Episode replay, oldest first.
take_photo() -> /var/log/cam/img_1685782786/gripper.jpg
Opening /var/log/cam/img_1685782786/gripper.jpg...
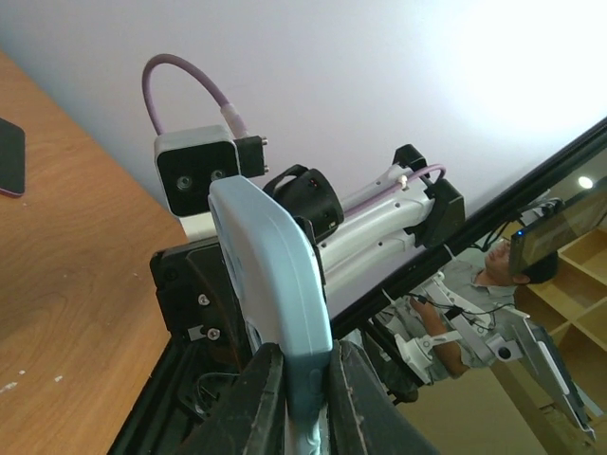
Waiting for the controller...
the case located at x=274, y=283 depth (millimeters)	82
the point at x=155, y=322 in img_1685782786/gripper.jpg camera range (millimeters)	507
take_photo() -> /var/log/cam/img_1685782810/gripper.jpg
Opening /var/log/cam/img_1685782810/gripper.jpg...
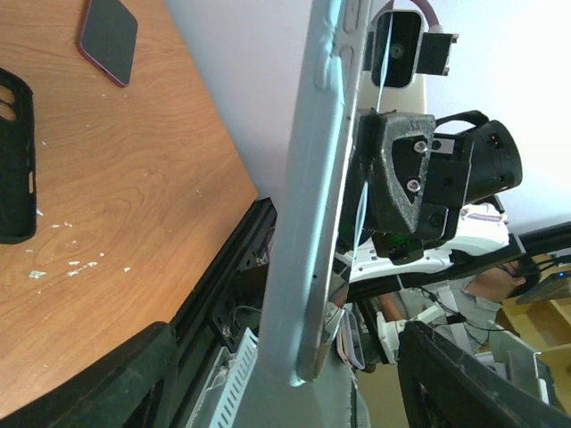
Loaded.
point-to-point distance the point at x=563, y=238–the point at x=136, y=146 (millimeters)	799
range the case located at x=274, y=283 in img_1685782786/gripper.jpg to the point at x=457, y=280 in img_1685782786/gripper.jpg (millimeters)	1831
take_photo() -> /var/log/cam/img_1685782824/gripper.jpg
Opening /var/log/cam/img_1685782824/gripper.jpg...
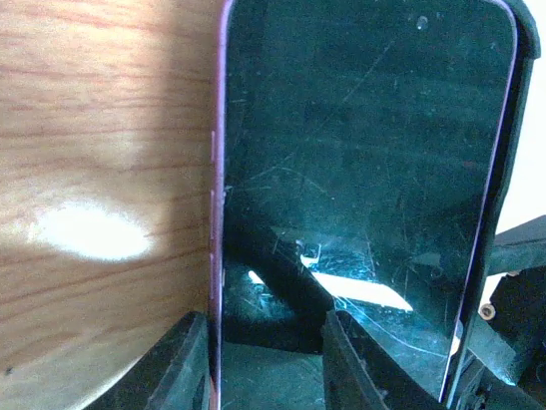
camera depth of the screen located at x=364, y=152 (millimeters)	90
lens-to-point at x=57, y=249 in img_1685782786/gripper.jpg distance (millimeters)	453
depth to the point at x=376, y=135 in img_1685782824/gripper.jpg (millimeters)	89
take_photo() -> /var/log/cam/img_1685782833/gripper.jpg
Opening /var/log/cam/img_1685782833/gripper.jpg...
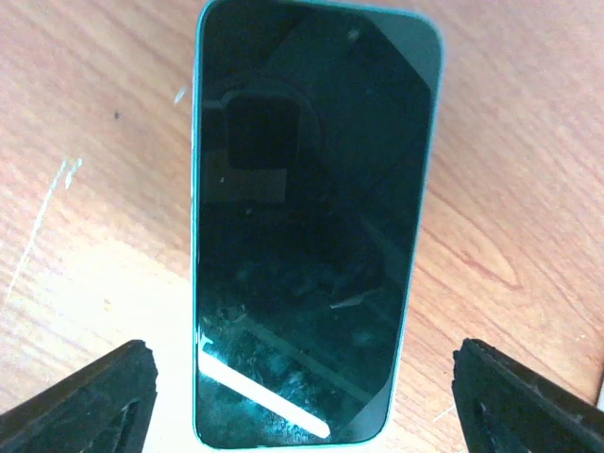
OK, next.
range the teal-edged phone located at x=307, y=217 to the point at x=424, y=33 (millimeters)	68
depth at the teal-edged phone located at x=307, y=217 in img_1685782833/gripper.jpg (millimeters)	121
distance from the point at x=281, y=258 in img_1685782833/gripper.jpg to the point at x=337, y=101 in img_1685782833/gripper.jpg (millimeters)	53
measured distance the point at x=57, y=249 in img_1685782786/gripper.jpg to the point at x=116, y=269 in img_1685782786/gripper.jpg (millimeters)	80
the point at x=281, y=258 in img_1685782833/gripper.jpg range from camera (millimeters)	123
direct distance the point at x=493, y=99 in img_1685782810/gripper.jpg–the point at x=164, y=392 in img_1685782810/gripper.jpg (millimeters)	744
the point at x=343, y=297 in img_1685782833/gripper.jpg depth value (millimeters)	129
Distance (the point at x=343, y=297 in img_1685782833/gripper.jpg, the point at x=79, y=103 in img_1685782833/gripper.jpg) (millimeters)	109
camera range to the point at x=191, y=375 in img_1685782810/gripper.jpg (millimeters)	389
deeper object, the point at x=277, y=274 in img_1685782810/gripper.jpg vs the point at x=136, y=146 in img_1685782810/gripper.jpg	point at x=136, y=146 in img_1685782810/gripper.jpg
